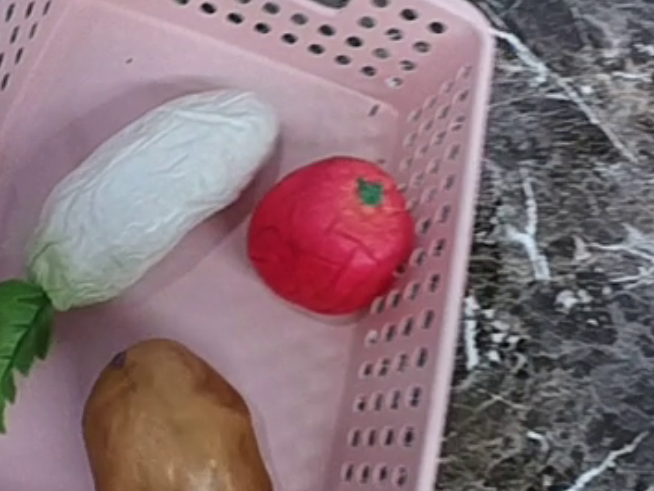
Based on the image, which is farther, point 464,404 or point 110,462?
point 464,404

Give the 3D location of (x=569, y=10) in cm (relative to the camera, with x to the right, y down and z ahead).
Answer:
(17.8, -18.1, 43.4)

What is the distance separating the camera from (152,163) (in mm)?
240

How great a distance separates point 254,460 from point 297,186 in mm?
106

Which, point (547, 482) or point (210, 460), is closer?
point (210, 460)

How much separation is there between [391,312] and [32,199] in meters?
0.17

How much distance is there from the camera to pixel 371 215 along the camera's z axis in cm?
24.4

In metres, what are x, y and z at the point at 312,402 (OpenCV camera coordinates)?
(-0.007, 0.071, 0.282)

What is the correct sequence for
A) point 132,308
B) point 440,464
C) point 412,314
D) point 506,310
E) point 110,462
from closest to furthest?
point 110,462 → point 412,314 → point 132,308 → point 440,464 → point 506,310

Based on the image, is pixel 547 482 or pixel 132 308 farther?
pixel 547 482

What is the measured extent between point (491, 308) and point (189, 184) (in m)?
0.17

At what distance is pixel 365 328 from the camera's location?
0.28 metres

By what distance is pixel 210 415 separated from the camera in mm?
218

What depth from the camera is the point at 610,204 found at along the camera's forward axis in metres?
0.39

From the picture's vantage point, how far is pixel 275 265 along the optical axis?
10.12 inches

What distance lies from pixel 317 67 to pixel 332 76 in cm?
1.0

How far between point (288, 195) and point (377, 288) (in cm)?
5.1

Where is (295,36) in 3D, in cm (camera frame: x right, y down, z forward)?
(-1.7, -10.4, 30.6)

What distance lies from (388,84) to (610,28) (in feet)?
0.79

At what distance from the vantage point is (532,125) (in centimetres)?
38.1

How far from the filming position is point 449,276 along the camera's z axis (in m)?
0.23

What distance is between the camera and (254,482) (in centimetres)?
21.8

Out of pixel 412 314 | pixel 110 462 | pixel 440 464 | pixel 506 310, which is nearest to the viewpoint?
pixel 110 462
